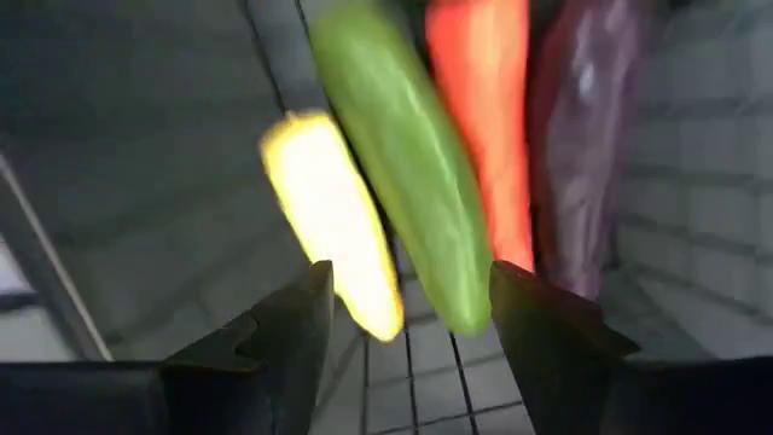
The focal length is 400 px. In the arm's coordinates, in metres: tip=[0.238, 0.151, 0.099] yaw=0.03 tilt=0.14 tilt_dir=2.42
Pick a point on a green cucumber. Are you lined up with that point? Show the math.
Green cucumber: pixel (405, 192)
Spot straight below the gripper: (424, 219)
Gap right in the picture: about -0.009 m
Gap up in the picture: about 0.011 m
Picture right, in the arm's axes = (cos(yaw), sin(yaw)) = (cos(0.03), sin(0.03)) = (1.000, 0.030)
Picture up, in the arm's axes = (-sin(yaw), cos(yaw)) = (-0.030, 1.000)
Move = gap right * picture right + gap up * picture up = -0.009 * (1.000, 0.030) + 0.011 * (-0.030, 1.000) = (-0.009, 0.011) m
Target = tip + move = (0.238, 0.151) + (-0.009, 0.011) = (0.229, 0.162) m
Distance to move = sqrt((-0.009)^2 + 0.011^2) = 0.014 m
Lined up (within 0.02 m)? 0.014 < 0.02, so yes
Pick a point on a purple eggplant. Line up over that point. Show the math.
Purple eggplant: pixel (593, 133)
Spot straight below the gripper: (424, 219)
Gap right in the picture: about 0.070 m
Gap up in the picture: about 0.036 m
Picture right, in the arm's axes = (cos(yaw), sin(yaw)) = (cos(0.03), sin(0.03)) = (1.000, 0.030)
Picture up, in the arm's axes = (-sin(yaw), cos(yaw)) = (-0.030, 1.000)
Move = gap right * picture right + gap up * picture up = 0.070 * (1.000, 0.030) + 0.036 * (-0.030, 1.000) = (0.069, 0.038) m
Target = tip + move = (0.238, 0.151) + (0.069, 0.038) = (0.307, 0.189) m
Distance to move = sqrt(0.069^2 + 0.038^2) = 0.079 m
Lined up before moving (within 0.02 m)? 0.079 >= 0.02, so no
